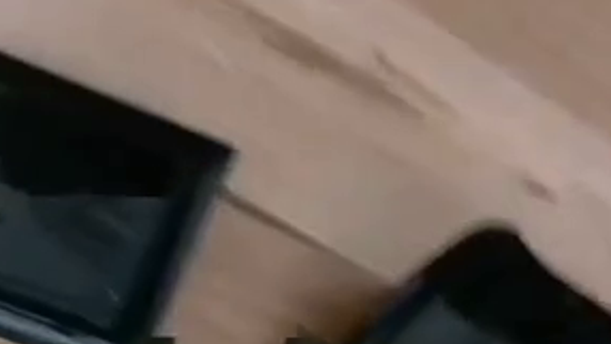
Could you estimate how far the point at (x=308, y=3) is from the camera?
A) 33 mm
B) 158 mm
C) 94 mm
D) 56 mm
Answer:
B)
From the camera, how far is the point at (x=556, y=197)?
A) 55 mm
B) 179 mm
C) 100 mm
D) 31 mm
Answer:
B)
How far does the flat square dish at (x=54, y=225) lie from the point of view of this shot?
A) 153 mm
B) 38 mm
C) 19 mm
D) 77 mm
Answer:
A)
